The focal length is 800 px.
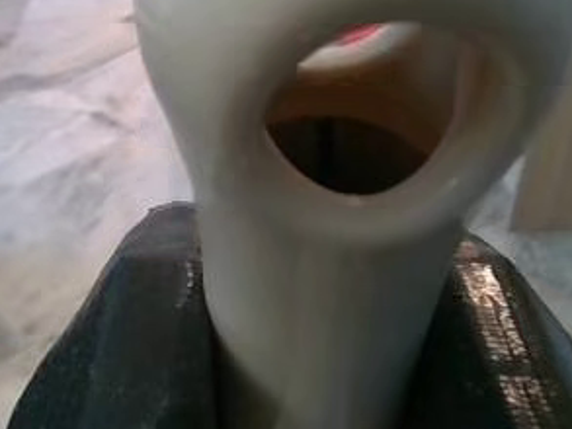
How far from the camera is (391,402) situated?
2.97 inches

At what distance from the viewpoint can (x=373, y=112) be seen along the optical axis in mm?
65

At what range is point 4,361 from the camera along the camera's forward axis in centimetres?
107.6

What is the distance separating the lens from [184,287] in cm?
7.0
